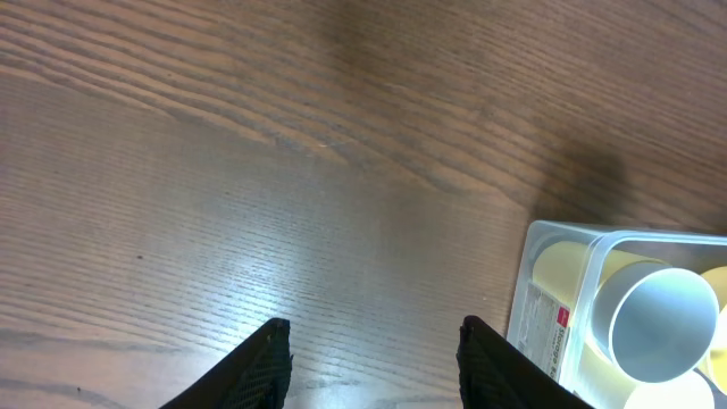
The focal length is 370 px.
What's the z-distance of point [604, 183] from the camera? 327 mm
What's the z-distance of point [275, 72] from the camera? 277 mm
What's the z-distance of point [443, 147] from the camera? 303 mm
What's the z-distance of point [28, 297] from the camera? 279 mm
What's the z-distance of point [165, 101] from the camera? 270 mm
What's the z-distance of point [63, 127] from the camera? 264 mm
